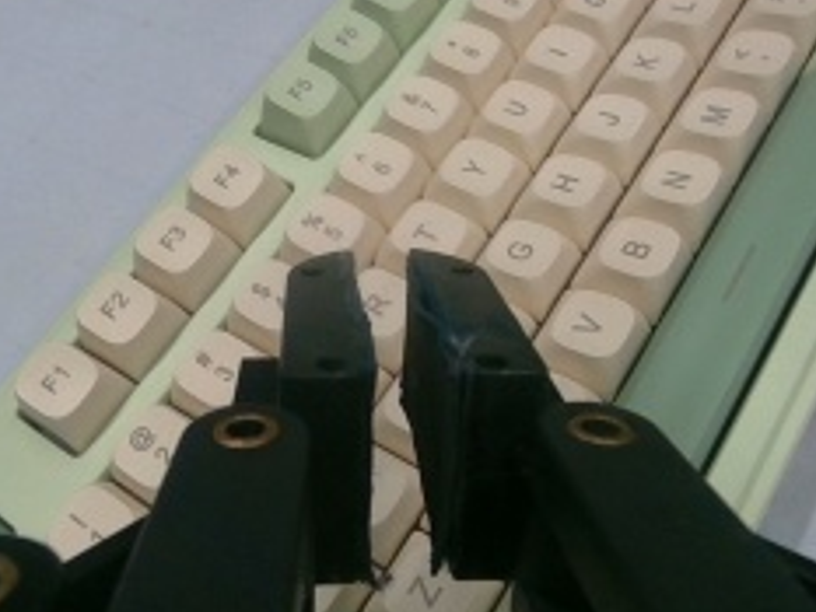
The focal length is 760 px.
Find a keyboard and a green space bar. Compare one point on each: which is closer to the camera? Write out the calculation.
Keyboard: at (642, 124), depth ≈ 15.8 cm
Green space bar: at (702, 354), depth ≈ 13.3 cm
Depths: 13.3 < 15.8
Closer to the camera: green space bar
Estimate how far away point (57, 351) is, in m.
0.153
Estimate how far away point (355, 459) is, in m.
0.084
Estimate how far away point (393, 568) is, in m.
0.127
